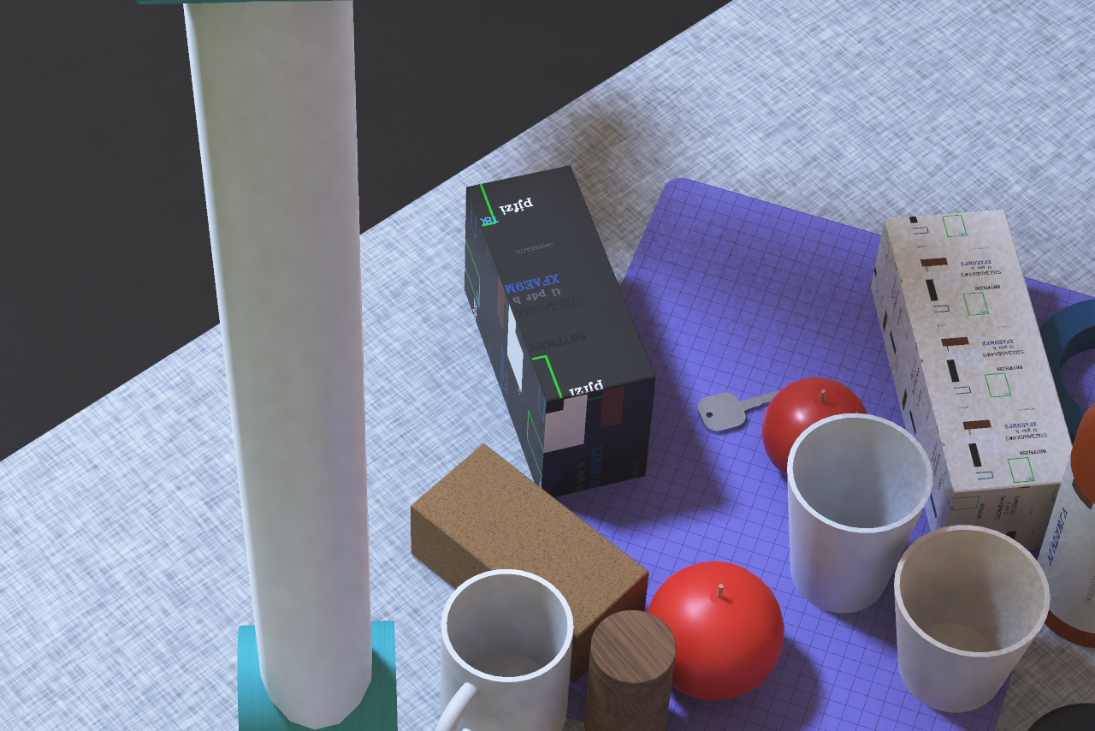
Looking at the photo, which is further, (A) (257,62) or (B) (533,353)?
(B) (533,353)

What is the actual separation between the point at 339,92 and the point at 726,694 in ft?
2.26

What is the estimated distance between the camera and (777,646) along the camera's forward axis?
1.56 metres

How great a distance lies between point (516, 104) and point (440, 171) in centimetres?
10.8

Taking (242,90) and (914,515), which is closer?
(242,90)

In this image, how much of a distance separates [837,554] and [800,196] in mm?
323

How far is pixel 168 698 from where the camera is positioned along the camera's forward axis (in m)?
1.58

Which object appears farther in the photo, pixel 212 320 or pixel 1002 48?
pixel 212 320

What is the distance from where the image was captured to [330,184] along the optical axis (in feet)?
3.22

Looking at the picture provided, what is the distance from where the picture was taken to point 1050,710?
1.59m

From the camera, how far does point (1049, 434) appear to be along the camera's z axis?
1622 millimetres

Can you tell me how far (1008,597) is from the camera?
1584 millimetres

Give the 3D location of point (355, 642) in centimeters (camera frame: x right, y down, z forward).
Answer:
(-8.8, 12.6, 132.0)

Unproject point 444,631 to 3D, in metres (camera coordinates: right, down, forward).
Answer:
(-0.054, 0.139, 1.510)

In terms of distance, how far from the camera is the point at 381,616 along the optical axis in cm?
161.6

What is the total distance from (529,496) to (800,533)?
0.498 ft

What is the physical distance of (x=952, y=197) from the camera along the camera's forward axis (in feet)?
5.96

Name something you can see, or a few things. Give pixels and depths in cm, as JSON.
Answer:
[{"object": "key", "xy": [728, 411], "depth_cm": 170.3}]
